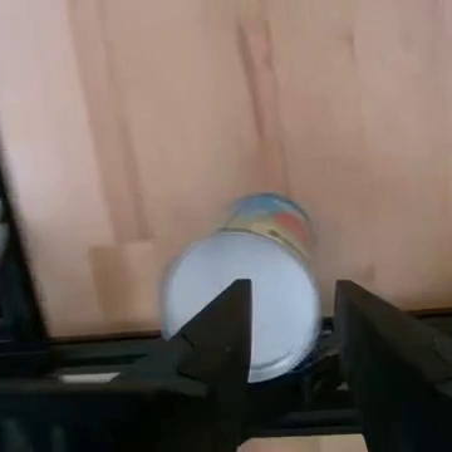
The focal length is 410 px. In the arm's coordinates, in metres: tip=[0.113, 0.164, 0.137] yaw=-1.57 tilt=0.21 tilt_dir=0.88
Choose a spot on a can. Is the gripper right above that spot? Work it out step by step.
Can: at (256, 250)
Spot straight below the gripper: (315, 199)
Offset right in the image ≈ -0.021 m
Offset up in the image ≈ -0.005 m
Image right, in the arm's axes = (cos(yaw), sin(yaw)) = (cos(-1.57), sin(-1.57)) = (0.001, -1.000)
Image up, in the arm's axes = (-sin(yaw), cos(yaw)) = (1.000, 0.001)
Move = offset right * image right + offset up * image up = -0.021 * (0.001, -1.000) + (-0.005) * (1.000, 0.001) = (-0.005, 0.021) m
Goal = tip + move = (0.113, 0.164) + (-0.005, 0.021) = (0.108, 0.185) m
Distance to move = sqrt((-0.005)^2 + 0.021^2) = 0.022 m
Lined up (within 0.02 m)? 0.022 >= 0.02, so no
